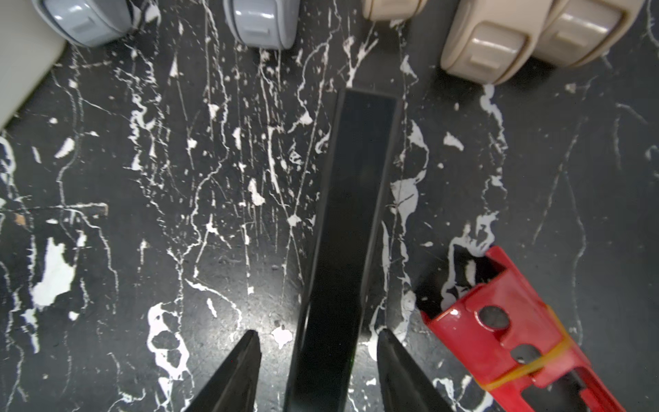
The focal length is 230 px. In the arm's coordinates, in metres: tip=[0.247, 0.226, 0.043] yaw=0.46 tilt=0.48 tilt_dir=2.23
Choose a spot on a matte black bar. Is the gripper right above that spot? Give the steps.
Matte black bar: at (319, 318)
Going straight down, the gripper lands at: (324, 336)
Gap right in the picture ≈ -0.002 m
Gap up in the picture ≈ 0.008 m
Picture right, in the arm's axes = (cos(yaw), sin(yaw)) = (cos(0.46), sin(0.46)) = (0.896, 0.444)
Picture up, in the arm's axes = (-sin(yaw), cos(yaw)) = (-0.444, 0.896)
Move = gap right × picture right + gap up × picture up = -0.002 × (0.896, 0.444) + 0.008 × (-0.444, 0.896) = (-0.005, 0.006) m
Target = tip + move = (0.247, 0.226) + (-0.005, 0.006) = (0.242, 0.232) m
Distance to move = √((-0.005)² + 0.006²) = 0.008 m
Lined up (within 0.02 m)? 0.008 < 0.02, so yes
